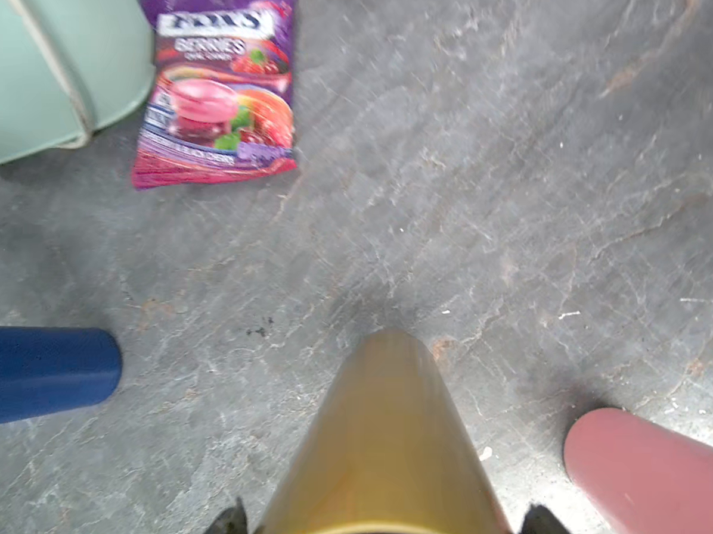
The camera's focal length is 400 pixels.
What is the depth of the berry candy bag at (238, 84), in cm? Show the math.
Real span ≈ 10.4 cm
Endpoints: (155, 84), (291, 84)
Apparent span = 291 − 155 = 136 px
Distance from the camera = focal length × real span ÷ apparent span = 400 × 10.4 ÷ 136 = 30.6 cm
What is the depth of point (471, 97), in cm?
32.5
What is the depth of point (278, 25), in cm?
33.9
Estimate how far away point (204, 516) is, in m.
0.334
